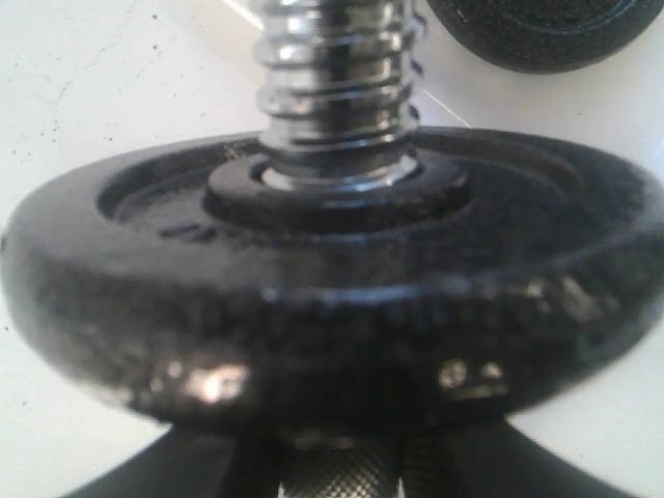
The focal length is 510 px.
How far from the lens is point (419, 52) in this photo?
0.588 feet

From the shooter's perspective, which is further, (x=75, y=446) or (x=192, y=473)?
(x=75, y=446)

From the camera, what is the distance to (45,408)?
170 mm

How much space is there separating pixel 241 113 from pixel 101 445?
0.119 metres

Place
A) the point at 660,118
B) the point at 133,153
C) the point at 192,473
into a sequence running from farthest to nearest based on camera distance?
the point at 660,118 → the point at 133,153 → the point at 192,473

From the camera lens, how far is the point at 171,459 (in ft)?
0.220

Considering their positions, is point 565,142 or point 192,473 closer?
point 192,473

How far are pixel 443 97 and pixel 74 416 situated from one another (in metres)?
0.165

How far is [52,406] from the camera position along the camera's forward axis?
0.170 meters

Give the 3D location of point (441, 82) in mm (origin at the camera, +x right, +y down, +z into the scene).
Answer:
(39, -51, 181)

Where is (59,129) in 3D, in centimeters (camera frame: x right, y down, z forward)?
(-8.3, -3.0, 15.9)

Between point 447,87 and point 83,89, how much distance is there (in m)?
0.120

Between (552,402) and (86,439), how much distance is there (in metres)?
0.167

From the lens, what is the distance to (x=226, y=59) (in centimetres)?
16.3

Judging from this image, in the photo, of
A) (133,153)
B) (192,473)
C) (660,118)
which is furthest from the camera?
(660,118)

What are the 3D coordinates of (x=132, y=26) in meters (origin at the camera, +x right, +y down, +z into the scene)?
(-0.061, -0.061, 0.158)

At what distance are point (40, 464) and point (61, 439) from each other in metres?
0.011

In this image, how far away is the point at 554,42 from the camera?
16.9 centimetres

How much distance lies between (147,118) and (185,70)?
19mm

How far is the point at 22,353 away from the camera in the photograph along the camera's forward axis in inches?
6.62

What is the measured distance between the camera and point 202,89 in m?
0.163

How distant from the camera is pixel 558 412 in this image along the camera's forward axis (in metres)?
0.200
